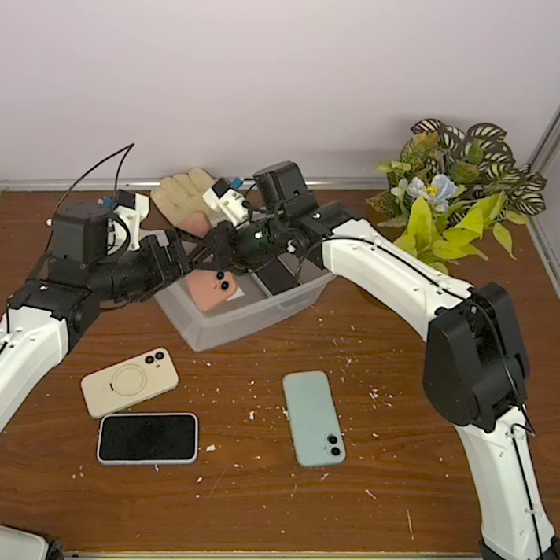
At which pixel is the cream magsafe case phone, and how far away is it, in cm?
(117, 388), 93.5 cm
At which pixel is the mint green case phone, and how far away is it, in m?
(315, 418), 0.904 m
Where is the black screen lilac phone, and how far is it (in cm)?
(124, 440), 89.1 cm
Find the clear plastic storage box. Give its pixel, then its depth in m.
(253, 304), 0.885 m
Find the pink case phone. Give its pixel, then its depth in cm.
(210, 288), 85.5 cm
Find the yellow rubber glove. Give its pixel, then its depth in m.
(179, 200), 1.199 m
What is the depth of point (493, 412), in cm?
60.3
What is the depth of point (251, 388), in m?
0.94
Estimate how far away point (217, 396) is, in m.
0.93
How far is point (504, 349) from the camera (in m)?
0.58
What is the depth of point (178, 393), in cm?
93.8
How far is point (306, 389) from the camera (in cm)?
93.2
